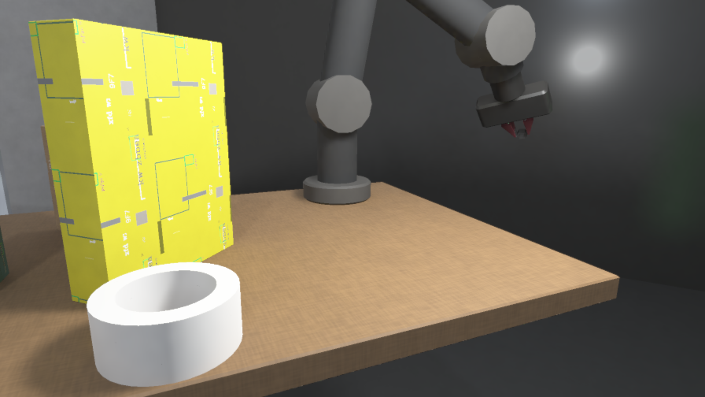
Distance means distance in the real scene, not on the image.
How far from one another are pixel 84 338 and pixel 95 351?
0.198 feet

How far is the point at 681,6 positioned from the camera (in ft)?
7.31

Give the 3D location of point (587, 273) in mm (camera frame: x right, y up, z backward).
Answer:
(273, -87, -508)

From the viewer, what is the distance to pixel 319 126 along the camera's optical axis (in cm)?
80.5

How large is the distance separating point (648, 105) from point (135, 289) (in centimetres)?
275.5

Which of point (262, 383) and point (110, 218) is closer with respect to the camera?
point (262, 383)

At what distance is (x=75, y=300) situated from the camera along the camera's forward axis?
429mm

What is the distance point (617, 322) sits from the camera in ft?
6.90

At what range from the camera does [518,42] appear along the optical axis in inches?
30.22

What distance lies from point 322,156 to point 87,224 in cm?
46.5

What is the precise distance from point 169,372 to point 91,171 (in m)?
0.19

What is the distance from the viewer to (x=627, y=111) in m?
2.42

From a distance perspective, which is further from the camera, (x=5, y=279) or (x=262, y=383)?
(x=5, y=279)

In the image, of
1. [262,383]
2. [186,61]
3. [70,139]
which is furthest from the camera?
[186,61]

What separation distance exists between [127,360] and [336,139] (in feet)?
1.81

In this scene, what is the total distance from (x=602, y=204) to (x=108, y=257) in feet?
9.05

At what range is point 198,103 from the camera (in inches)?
19.70

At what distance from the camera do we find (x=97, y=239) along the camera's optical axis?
1.310 ft

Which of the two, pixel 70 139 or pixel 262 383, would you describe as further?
pixel 70 139

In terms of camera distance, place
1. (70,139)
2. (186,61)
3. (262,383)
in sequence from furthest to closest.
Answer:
(186,61), (70,139), (262,383)

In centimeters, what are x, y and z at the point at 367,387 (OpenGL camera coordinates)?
(5.7, -70.4, -162.5)

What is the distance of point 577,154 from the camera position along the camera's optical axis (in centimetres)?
258.1

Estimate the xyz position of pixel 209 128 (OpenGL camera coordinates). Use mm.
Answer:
(-171, 84, -523)
